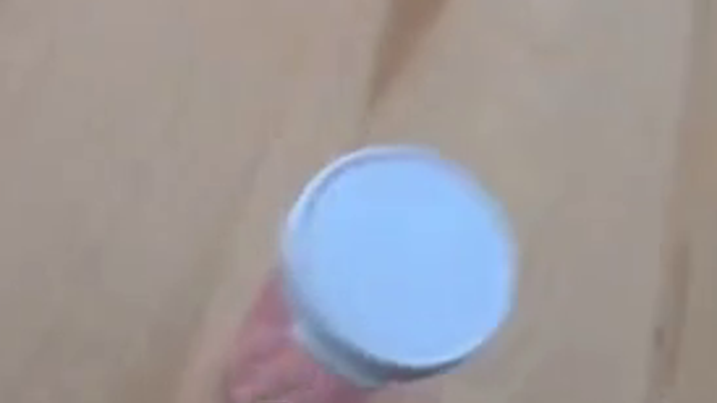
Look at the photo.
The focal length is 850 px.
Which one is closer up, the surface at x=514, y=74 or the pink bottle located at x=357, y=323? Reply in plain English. The pink bottle located at x=357, y=323, it seems.
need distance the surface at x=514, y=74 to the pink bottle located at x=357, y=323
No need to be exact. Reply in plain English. I get 13 cm.
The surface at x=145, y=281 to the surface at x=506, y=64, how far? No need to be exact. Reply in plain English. That's roughly 10 cm.
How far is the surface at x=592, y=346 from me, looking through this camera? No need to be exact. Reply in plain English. Looks like 18 cm.
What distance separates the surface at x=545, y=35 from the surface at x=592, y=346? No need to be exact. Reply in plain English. Looks like 8 cm.
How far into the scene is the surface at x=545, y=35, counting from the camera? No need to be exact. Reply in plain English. 21 cm, roughly.
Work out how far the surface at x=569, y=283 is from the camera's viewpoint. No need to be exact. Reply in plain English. 19 cm, roughly.
